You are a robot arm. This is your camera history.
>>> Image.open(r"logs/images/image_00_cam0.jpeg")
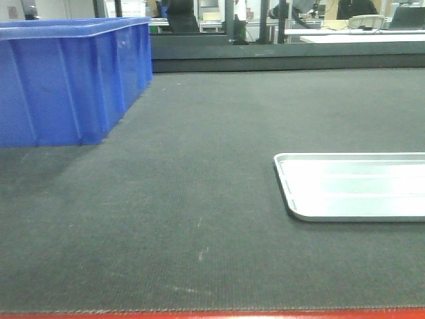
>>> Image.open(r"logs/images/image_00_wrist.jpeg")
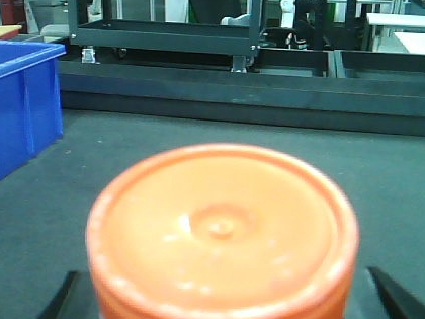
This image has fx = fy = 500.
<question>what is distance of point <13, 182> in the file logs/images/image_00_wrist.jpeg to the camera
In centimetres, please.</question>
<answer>~77.6 cm</answer>
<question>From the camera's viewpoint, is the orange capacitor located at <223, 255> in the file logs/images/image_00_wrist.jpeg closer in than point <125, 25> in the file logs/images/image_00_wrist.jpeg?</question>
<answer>Yes</answer>
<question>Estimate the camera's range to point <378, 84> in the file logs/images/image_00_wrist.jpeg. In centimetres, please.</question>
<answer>~105.6 cm</answer>
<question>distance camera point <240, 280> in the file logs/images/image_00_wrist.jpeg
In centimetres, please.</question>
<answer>~8.1 cm</answer>
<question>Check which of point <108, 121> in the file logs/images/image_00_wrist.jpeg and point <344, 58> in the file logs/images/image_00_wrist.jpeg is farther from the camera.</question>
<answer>Point <344, 58> in the file logs/images/image_00_wrist.jpeg</answer>
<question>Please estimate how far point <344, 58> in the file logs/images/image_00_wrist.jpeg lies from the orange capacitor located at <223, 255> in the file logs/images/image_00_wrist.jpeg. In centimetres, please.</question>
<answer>~174.5 cm</answer>
